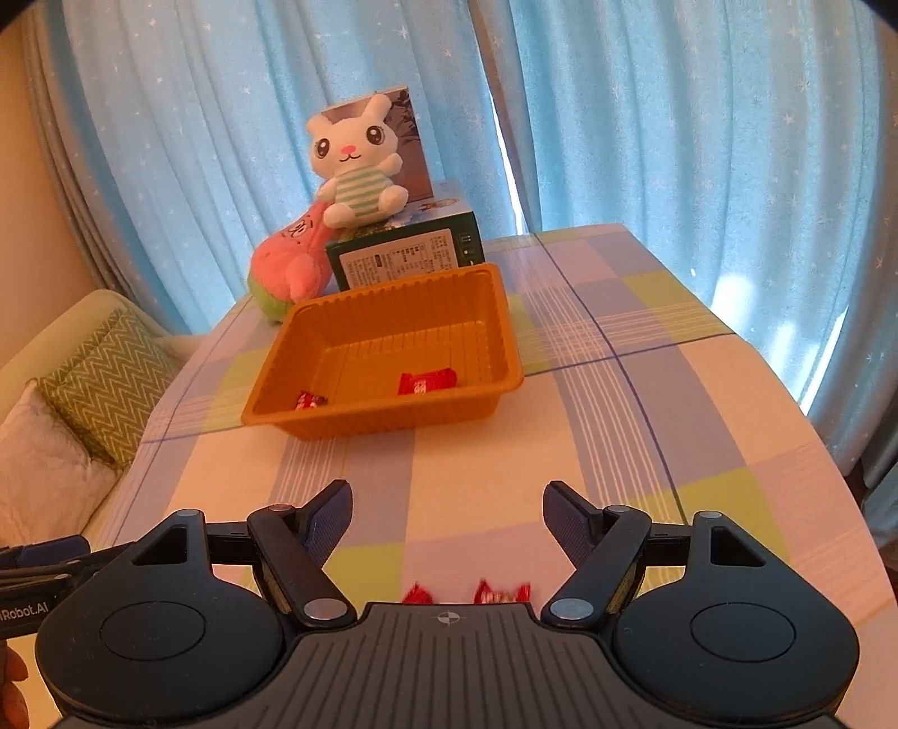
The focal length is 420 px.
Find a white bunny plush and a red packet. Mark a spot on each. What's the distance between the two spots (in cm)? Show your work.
White bunny plush: pixel (353, 153), depth ≈ 47.6 cm
Red packet: pixel (441, 375), depth ≈ 42.3 cm
Difference across the image ≈ 31.4 cm
Depth difference = 47.6 - 42.3 = 5.3 cm
Total distance = √(difference across the image² + depth difference²) = √(31.4² + 5.3²) = 31.8 cm
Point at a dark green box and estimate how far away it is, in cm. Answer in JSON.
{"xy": [431, 236], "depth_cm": 51.7}
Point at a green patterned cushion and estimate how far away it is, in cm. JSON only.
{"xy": [107, 396], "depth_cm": 90.6}
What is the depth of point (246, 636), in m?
0.05
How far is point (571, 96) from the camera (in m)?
0.62
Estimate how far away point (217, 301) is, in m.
1.21
